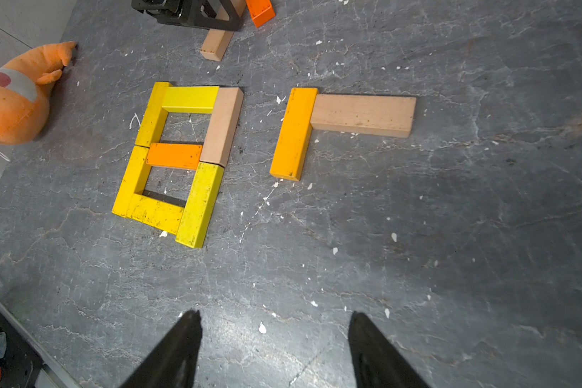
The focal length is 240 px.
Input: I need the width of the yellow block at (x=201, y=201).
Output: Close to 1.3 in.
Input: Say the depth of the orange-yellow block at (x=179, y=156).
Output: That's 11.8 in.
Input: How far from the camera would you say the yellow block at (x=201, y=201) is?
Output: 10.7 in.
